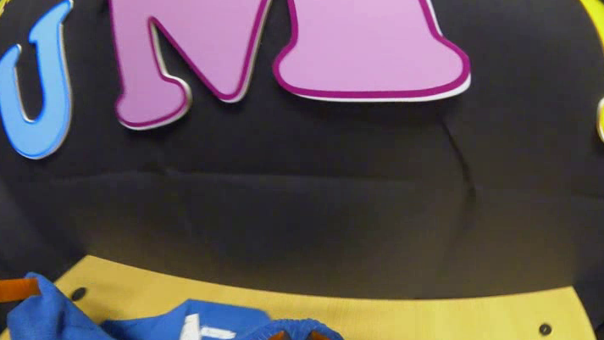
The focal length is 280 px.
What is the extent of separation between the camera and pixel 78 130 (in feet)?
1.067

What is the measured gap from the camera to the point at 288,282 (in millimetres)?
396

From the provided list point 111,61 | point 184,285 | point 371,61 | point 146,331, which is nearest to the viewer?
point 371,61

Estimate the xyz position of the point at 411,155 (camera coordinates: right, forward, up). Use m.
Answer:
(0.112, 0.264, 0.020)

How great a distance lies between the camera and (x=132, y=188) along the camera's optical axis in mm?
362

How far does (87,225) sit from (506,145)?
75.0 centimetres

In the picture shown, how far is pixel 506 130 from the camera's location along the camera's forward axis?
0.742ft

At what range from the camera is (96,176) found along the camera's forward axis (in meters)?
0.367

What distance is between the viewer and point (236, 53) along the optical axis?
243mm

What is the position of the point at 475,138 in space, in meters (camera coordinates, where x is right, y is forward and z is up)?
(0.179, 0.239, 0.046)

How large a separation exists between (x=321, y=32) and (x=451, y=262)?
353 millimetres

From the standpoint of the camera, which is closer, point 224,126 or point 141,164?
point 224,126

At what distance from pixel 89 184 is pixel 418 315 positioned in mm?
614

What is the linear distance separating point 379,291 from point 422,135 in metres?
0.275

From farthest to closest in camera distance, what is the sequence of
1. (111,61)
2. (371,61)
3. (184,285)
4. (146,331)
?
(184,285), (146,331), (111,61), (371,61)

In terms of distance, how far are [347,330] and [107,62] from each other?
1.795 feet

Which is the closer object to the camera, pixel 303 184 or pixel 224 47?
pixel 224 47

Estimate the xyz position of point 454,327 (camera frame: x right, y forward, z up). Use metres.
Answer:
(0.235, 0.289, -0.249)

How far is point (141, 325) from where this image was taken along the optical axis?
0.333m

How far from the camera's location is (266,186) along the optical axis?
0.316m

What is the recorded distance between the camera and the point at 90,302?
384 millimetres

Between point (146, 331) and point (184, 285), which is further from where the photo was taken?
point (184, 285)

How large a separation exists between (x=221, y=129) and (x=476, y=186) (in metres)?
0.294
